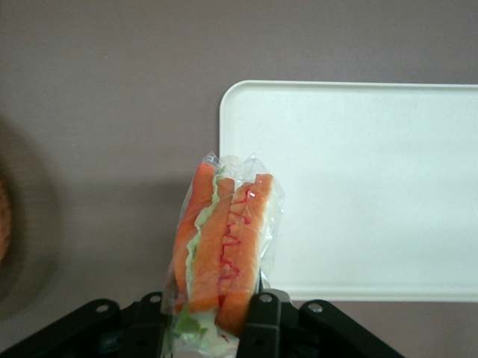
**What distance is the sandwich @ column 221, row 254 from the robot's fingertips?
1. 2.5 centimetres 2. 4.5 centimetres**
2.

